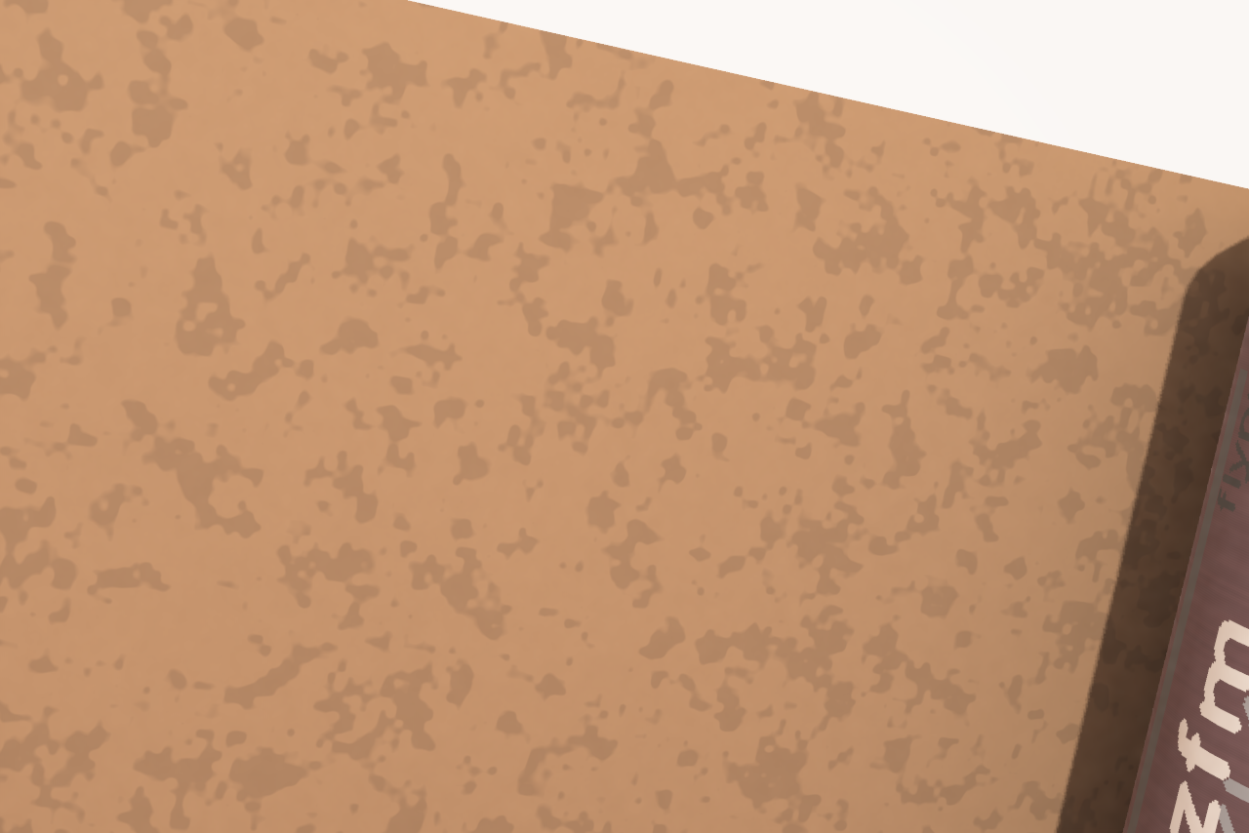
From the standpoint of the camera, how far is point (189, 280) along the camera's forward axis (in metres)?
0.200

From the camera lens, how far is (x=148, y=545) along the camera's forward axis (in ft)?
0.668

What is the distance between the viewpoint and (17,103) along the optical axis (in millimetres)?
192

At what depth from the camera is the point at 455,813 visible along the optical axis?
22.0 centimetres

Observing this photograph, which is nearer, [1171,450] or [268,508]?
[268,508]

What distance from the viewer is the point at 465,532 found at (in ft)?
0.702

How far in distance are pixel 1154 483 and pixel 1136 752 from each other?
35 mm

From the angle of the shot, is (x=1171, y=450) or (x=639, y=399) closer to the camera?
(x=639, y=399)

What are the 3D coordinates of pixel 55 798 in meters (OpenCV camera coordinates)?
(-0.061, 0.041, 0.206)

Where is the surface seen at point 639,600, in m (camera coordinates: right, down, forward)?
(0.002, 0.021, 0.222)

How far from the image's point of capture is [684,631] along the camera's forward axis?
0.225 meters

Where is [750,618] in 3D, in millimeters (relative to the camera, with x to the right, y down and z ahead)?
(15, 24, 227)

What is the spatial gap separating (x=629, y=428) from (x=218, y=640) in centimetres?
5.1

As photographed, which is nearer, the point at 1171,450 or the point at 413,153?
the point at 413,153

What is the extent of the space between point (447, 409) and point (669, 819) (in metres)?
0.057

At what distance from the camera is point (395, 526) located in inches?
8.33

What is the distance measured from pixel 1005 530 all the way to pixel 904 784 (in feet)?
0.111

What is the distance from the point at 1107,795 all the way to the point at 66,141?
0.150 metres

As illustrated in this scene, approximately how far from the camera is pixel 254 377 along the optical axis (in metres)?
0.204

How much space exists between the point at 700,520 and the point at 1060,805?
0.064m

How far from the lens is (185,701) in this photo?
0.682 feet
